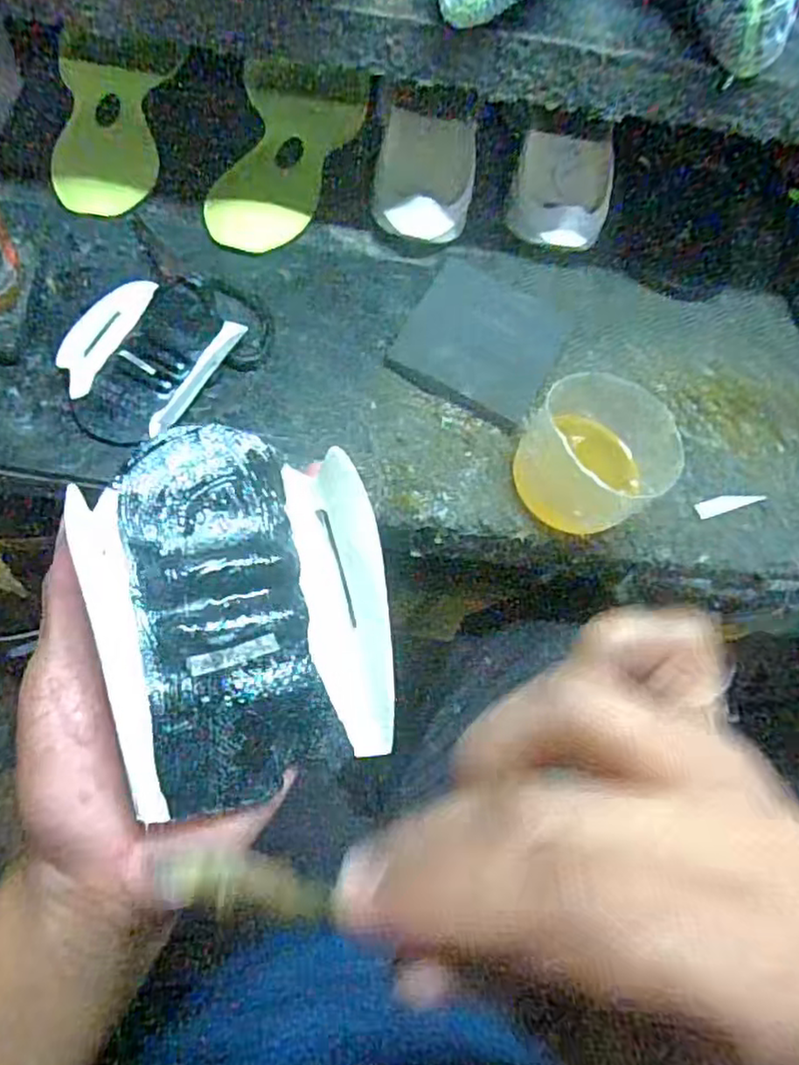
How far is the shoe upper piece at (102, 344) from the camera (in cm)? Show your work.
Endpoints: (151, 281), (70, 398)
Real size ≈ 10.9 cm
Size in the image = √((151 − 70)² + (398 − 281)²) = 142 px
Focal length ≈ 670 px
Depth = focal length × real size ÷ size in the image = 670 × 10.9 ÷ 142 = 51.4 cm
